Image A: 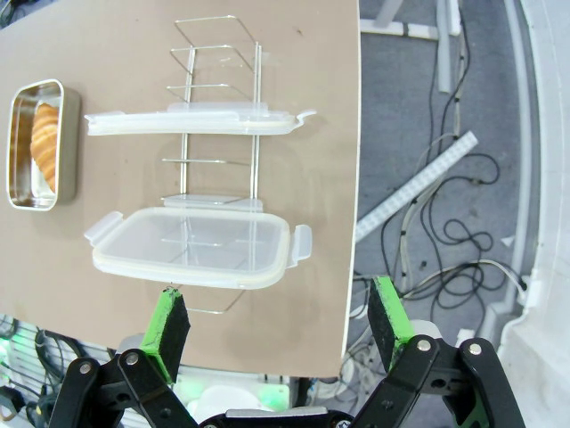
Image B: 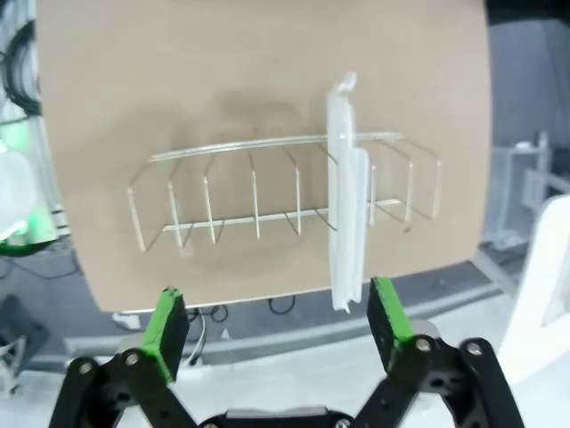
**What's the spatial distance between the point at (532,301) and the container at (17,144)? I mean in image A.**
Estimated: 174.6 cm.

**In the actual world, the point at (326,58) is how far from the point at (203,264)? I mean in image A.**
Somewhere around 27.7 cm.

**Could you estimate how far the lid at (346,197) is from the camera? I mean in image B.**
About 22.8 cm from the camera.

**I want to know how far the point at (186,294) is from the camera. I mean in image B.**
The camera is 42.3 cm from the point at (186,294).

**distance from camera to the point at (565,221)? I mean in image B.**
It's 50.1 cm away.

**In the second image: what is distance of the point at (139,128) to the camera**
Depth: 33.5 cm.

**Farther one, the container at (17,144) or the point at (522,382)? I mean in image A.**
The point at (522,382), I'd say.

